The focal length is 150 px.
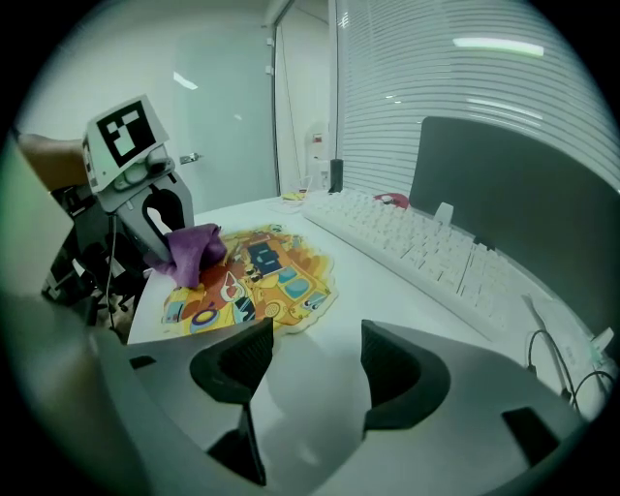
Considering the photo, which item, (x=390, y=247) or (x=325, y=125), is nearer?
(x=390, y=247)

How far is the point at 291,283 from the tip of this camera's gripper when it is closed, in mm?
52

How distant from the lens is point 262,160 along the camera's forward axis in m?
1.278

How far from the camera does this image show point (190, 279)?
0.126 metres

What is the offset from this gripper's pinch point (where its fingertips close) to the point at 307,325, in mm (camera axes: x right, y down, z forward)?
(3, 12, 9)

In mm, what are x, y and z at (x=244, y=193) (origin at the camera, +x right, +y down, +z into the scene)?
(-687, -557, 1362)

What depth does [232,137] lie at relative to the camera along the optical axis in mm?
1057

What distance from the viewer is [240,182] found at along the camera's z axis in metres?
1.295

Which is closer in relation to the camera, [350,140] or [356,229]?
[356,229]

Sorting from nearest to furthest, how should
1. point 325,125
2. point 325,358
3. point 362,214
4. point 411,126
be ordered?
point 325,358
point 362,214
point 411,126
point 325,125

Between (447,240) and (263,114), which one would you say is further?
(263,114)

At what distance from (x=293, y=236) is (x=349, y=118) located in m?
0.582

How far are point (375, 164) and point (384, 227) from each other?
1.287ft

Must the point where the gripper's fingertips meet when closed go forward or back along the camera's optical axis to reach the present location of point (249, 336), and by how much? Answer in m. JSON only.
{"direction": "back", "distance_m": 0.041}

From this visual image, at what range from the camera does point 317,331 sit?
110mm

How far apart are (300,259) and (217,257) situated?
0.112 meters

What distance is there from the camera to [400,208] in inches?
9.33

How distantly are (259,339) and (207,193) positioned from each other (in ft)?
5.248

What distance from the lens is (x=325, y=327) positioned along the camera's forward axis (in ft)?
0.372

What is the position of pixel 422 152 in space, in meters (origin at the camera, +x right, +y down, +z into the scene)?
(0.268, -0.231, 0.266)

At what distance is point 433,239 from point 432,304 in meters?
0.093

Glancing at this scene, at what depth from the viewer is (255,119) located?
1.056 m

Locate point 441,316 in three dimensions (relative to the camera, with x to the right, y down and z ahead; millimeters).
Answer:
(129, 69, 110)

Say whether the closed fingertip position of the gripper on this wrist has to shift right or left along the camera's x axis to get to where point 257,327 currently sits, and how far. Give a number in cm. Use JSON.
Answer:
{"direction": "left", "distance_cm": 2.6}

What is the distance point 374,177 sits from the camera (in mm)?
482

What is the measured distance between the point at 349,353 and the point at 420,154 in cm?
42.7

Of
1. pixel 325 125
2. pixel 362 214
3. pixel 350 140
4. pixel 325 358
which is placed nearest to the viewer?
pixel 325 358
